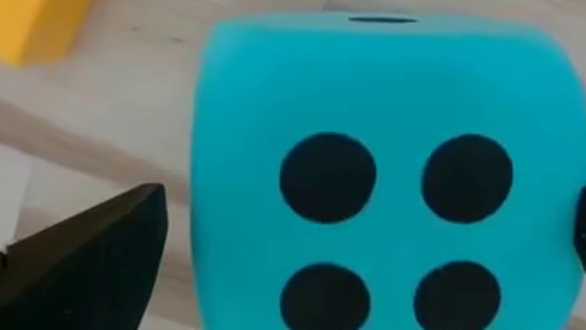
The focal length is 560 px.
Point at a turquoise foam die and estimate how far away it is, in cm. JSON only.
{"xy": [381, 206], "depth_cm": 10.3}
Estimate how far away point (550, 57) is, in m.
0.10
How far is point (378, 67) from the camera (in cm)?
9.8
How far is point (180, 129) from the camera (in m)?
0.18
